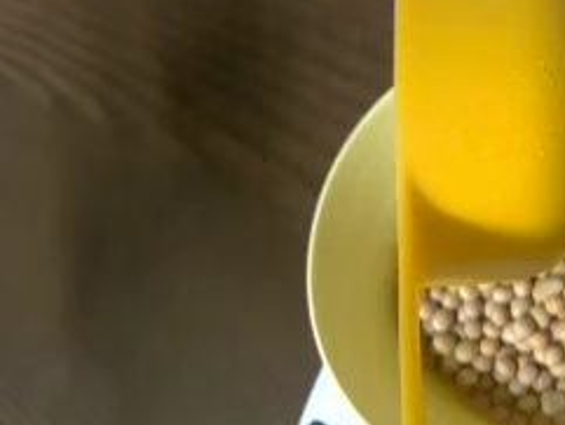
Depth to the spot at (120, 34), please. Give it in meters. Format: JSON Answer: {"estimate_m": 0.444}
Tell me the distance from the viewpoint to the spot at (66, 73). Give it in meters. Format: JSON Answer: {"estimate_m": 0.467}
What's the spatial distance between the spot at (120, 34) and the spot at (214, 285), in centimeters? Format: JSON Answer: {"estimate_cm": 16.3}
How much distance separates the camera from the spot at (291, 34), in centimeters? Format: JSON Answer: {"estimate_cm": 36.5}
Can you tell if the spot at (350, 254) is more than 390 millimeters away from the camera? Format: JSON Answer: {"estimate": false}
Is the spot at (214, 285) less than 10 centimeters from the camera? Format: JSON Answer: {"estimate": false}
